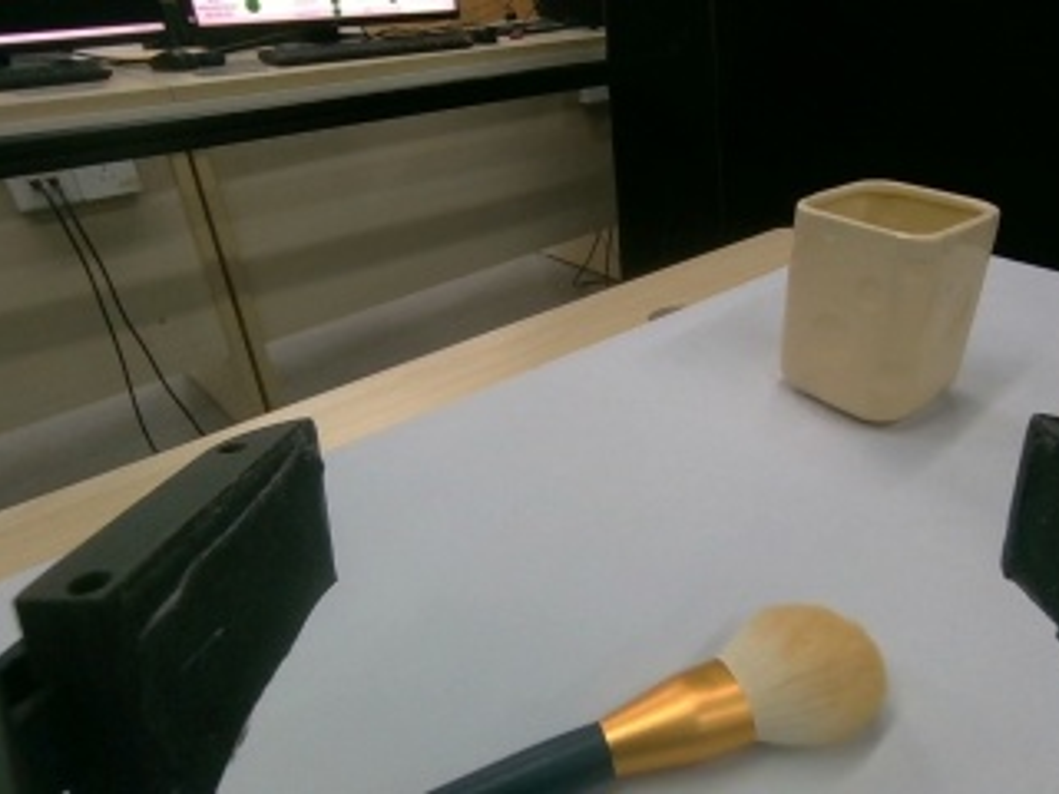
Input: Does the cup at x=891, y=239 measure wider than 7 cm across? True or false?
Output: true
